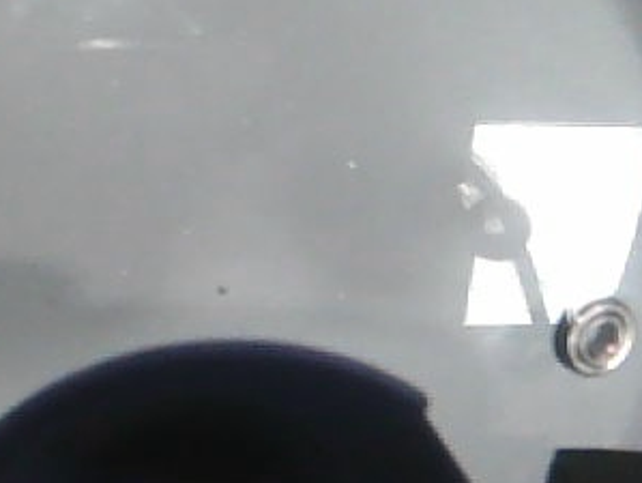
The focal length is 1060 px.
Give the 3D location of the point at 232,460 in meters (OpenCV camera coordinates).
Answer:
(-0.009, 0.021, 0.103)

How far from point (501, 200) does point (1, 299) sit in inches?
2.78

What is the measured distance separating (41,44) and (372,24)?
4.2cm

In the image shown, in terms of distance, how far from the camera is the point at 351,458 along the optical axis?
0.329 feet

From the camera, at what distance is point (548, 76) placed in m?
0.14

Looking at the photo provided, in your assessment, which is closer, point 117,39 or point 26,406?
point 26,406

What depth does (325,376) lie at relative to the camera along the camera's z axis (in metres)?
0.09

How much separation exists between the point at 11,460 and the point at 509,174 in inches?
3.26

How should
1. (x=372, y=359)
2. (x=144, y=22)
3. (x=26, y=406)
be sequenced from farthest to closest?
(x=372, y=359) > (x=144, y=22) > (x=26, y=406)

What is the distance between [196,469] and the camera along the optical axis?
0.10 meters

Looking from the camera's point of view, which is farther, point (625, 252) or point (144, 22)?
point (625, 252)

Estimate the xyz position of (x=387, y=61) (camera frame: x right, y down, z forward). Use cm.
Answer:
(0.8, -2.3, 14.0)

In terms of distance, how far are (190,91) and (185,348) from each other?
0.06 m

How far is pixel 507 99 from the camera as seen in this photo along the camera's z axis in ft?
0.47

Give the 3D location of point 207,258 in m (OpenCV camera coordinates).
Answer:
(-0.016, 0.002, 0.145)

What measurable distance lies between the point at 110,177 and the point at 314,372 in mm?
57

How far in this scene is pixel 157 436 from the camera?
100 mm

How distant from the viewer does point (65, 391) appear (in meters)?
0.09

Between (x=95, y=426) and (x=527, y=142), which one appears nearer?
(x=95, y=426)

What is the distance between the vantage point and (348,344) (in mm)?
155

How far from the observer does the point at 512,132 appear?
14.7 cm

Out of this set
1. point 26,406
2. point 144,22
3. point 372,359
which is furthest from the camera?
point 372,359
